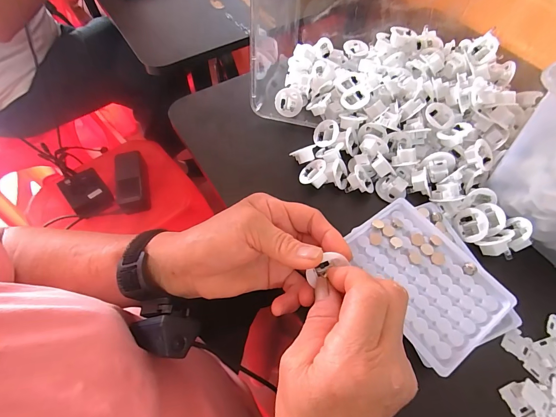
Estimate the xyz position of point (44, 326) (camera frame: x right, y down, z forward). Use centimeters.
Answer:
(-14.3, 7.2, 19.0)

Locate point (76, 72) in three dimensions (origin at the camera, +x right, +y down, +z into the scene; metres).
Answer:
(-0.499, -0.337, 0.765)

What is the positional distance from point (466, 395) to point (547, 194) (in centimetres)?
18.7

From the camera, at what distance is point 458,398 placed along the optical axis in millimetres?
244

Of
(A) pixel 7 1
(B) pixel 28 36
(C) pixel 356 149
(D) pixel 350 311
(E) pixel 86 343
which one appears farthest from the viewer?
(B) pixel 28 36

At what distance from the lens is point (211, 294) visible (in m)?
0.250

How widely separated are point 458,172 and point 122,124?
1.344m

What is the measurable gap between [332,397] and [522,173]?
0.939ft

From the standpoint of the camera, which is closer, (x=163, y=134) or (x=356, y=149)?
(x=356, y=149)

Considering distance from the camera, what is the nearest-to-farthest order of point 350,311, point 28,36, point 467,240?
point 350,311 < point 467,240 < point 28,36

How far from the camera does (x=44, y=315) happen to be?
195 millimetres

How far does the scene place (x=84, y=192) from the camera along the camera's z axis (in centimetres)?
60.7

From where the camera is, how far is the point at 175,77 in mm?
794

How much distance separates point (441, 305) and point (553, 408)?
0.100 m

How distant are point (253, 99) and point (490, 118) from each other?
0.265m

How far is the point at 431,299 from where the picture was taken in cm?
26.4

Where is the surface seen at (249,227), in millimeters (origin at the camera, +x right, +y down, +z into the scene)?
(-21, 14, 226)

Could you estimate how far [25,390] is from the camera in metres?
0.161

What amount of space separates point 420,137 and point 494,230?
0.121 metres

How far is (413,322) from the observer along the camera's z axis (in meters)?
0.254

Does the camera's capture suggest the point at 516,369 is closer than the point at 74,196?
Yes

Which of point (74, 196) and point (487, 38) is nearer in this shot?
point (487, 38)

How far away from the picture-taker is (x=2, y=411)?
0.149 m
